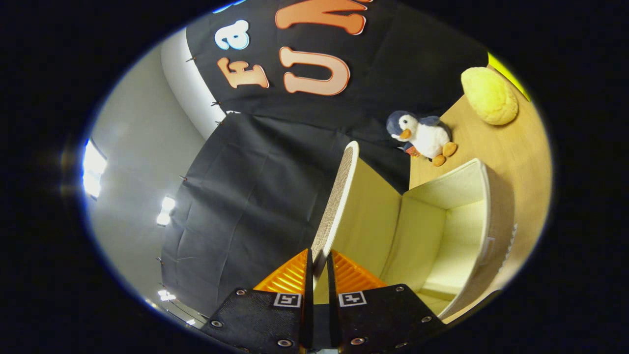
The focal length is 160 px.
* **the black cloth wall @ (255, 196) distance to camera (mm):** 840
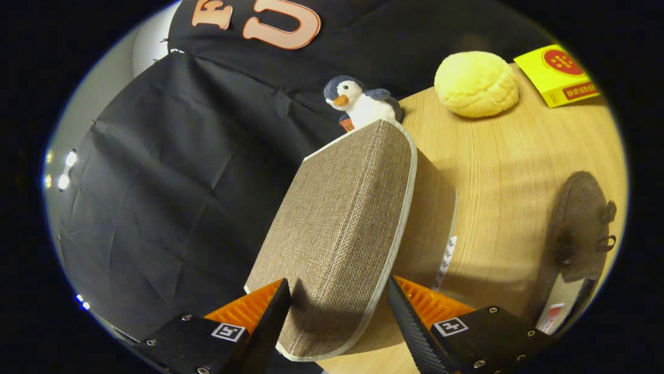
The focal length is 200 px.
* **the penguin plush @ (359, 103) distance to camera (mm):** 463
